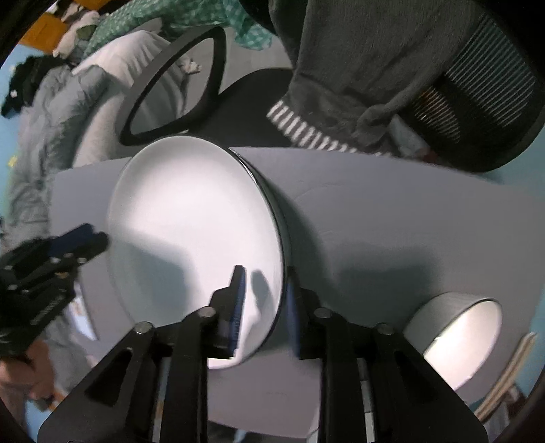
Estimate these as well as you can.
Q: distance from camera to the spot at 227,232, in cm? Leave out the unit.
A: 14.3
Q: Could you work out the distance between the spot at 253,274 and the spot at 204,283, in cm? Leave out the unit.
A: 4.5
Q: distance camera the spot at 190,109
In cm, please. Leave out the unit.
A: 91.3
Q: camera to the spot at 374,337 distance pls
In cm, please. Leave out the unit.
A: 5.9
Q: what is distance of the spot at 273,249 to the camera
In cm, please. Leave out the unit.
A: 12.0
